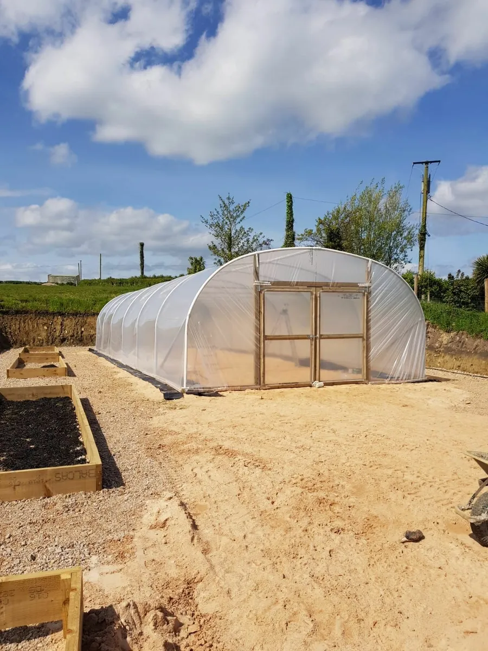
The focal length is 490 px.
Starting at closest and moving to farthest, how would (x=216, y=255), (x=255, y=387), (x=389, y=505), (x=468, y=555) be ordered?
1. (x=468, y=555)
2. (x=389, y=505)
3. (x=255, y=387)
4. (x=216, y=255)

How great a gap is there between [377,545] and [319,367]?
710cm

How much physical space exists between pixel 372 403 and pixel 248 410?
7.86 ft

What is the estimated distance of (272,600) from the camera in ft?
10.2

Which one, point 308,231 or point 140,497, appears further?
point 308,231

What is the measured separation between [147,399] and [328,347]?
419 cm

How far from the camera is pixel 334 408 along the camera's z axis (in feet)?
27.9

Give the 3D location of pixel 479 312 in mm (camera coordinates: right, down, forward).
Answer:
(7218, -408, 15031)

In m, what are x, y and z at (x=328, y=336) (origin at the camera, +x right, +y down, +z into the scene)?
(1.88, 0.25, 10.93)

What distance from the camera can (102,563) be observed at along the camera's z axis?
3432 millimetres

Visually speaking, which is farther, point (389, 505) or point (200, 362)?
point (200, 362)

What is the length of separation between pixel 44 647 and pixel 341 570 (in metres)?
1.95

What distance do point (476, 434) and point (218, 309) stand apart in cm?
530

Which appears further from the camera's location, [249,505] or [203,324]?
[203,324]

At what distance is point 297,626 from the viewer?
2.89 m

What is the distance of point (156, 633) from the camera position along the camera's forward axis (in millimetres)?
2740

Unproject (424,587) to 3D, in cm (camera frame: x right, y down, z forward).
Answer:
(121, 176, 329)

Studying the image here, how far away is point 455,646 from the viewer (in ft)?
9.12

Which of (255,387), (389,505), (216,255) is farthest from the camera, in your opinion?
(216,255)

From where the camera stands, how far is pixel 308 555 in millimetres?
3633

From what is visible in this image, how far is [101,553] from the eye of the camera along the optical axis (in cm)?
356

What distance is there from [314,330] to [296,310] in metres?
0.60

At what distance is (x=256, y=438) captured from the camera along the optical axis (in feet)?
21.6
